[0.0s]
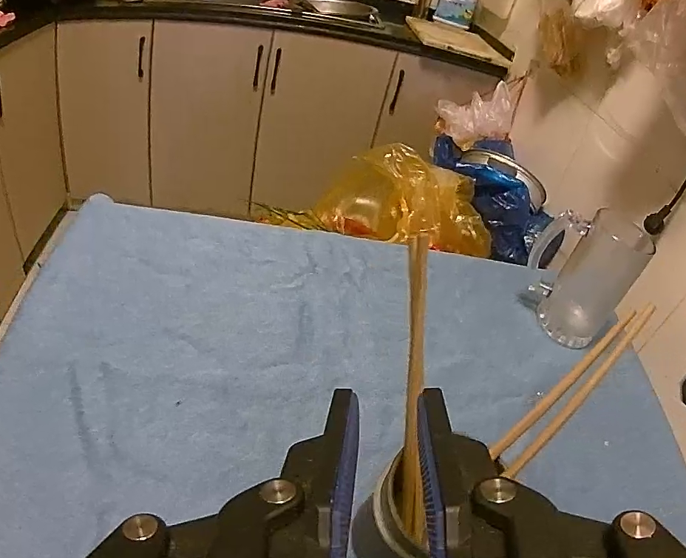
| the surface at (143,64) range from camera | 46 inches |
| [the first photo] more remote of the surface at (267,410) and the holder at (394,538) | the surface at (267,410) |
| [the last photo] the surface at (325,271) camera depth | 19 inches |
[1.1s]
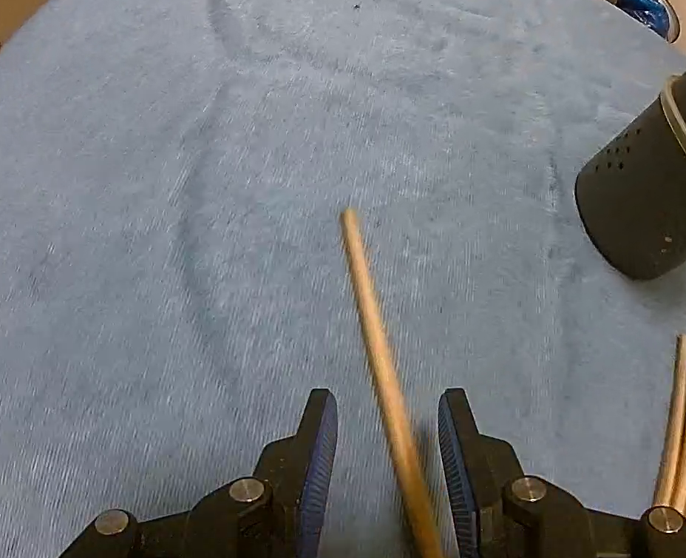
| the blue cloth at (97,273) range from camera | 6 inches |
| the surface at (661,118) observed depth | 6 inches |
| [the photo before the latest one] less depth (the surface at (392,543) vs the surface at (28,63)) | the surface at (392,543) |
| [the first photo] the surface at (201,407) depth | 13 inches |
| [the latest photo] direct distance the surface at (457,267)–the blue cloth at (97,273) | 5 inches |
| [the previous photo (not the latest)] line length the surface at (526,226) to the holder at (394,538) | 31 inches |
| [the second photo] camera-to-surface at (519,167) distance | 8 inches |
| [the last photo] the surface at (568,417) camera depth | 6 inches |
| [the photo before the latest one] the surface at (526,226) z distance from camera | 35 inches |
